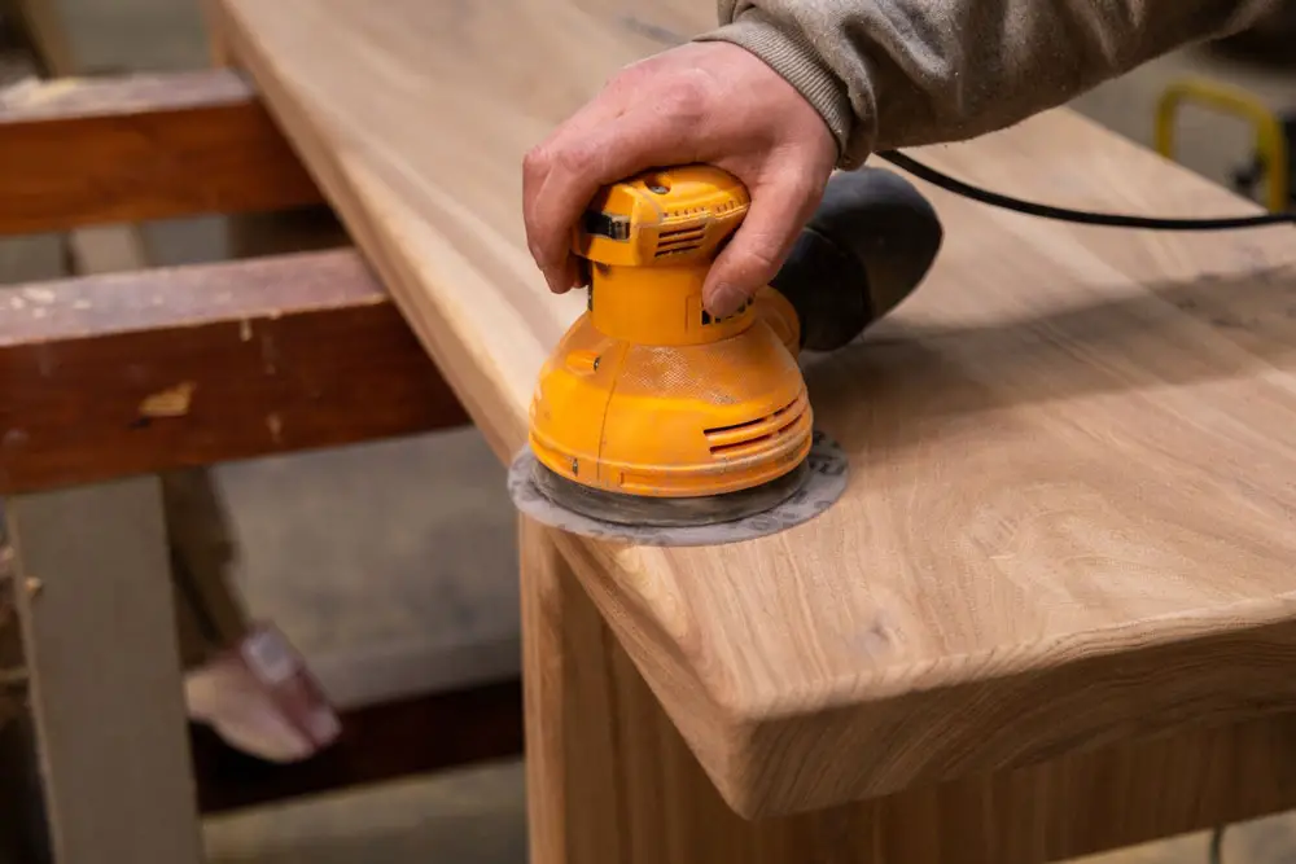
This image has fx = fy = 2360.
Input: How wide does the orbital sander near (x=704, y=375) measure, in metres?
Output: 0.139m
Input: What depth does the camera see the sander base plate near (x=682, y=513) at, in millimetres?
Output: 901mm
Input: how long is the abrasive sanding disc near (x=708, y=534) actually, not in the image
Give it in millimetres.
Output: 124mm
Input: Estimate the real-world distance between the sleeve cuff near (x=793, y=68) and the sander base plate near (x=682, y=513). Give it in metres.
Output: 0.175m
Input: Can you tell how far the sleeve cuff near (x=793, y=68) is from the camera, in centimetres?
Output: 89.6cm
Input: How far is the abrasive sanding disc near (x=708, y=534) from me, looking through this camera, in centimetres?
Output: 89.7cm
